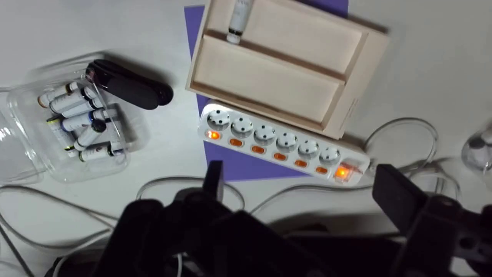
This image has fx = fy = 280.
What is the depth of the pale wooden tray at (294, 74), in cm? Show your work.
Physical size ≈ 28.3 cm
Edges: (199, 31), (365, 87)
Size in pixels = √((365 - 199)² + (87 - 31)²) = 175 px
Distance = focal length × physical size / size in pixels = 280 × 28.3 / 175 = 45.3 cm
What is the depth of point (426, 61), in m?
0.476
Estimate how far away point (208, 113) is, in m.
0.475
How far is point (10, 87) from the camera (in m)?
0.490
